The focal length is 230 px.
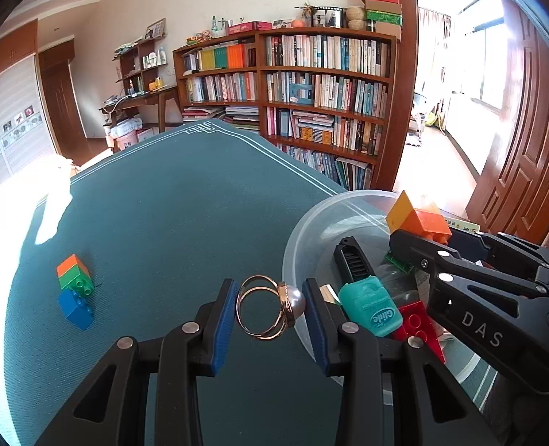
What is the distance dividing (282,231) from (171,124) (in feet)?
6.826

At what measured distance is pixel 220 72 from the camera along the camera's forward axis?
1.297m

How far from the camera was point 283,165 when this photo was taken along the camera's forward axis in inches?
13.65

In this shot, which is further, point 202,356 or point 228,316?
point 228,316

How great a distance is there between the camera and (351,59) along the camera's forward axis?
933 mm

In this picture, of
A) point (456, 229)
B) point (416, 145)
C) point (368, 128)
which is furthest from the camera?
point (416, 145)

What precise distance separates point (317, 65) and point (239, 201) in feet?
3.957

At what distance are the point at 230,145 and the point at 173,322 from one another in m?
0.333

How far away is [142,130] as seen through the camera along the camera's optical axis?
2.096 m

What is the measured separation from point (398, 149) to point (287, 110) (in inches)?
30.04

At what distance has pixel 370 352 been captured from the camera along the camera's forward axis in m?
0.060

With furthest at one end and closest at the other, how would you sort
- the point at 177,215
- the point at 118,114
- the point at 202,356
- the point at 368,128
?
the point at 118,114
the point at 368,128
the point at 177,215
the point at 202,356

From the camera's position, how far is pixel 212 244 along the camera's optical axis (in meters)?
0.226

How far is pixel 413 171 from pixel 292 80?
4.875 ft

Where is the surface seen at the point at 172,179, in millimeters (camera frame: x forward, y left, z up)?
(322, 159, 69)

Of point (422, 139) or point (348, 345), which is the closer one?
point (348, 345)

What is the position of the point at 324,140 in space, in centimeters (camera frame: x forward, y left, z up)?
(133.7, -31.7, 52.3)

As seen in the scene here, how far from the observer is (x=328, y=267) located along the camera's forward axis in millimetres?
204

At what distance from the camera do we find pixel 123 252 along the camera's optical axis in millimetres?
215

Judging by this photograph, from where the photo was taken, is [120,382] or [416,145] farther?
[416,145]

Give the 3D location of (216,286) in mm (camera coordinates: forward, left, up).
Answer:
(192, 52, -57)

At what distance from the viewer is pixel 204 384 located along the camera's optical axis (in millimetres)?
129

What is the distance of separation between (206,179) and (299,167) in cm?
14.6
